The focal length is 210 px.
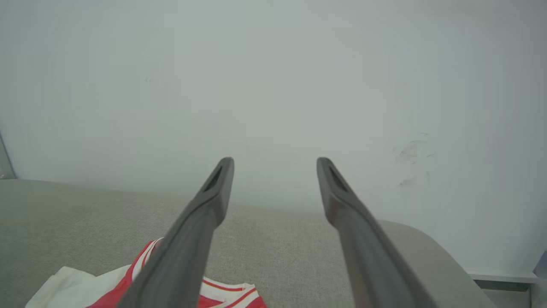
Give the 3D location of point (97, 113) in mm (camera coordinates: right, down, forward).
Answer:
(-549, -120, 638)

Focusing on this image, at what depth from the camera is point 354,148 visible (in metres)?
0.576

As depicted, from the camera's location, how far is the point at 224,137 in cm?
61.0

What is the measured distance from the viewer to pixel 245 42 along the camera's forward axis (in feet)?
1.732

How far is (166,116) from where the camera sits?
0.612m

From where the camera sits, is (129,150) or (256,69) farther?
(129,150)

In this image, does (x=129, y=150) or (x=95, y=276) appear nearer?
(x=95, y=276)

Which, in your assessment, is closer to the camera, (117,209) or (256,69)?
(117,209)

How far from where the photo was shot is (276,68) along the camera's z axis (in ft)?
1.764

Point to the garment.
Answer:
(121,289)

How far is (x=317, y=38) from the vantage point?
0.507 m

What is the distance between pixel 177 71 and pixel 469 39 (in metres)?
0.738

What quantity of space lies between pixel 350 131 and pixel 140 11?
0.645 metres

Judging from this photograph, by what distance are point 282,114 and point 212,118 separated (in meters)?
0.200

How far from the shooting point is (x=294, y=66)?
53.1 cm

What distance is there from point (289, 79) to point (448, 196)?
0.565 m

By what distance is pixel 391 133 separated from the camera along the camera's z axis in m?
0.552

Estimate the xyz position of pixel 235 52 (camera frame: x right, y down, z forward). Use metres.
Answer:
(-0.096, -0.258, 0.538)
